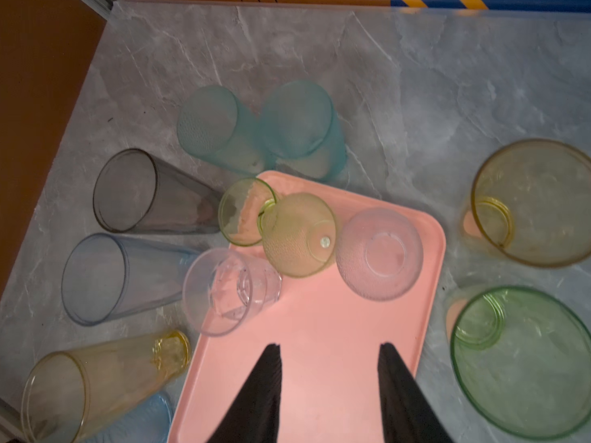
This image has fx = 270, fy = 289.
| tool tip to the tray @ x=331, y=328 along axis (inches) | 7 |
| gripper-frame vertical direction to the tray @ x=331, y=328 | down |
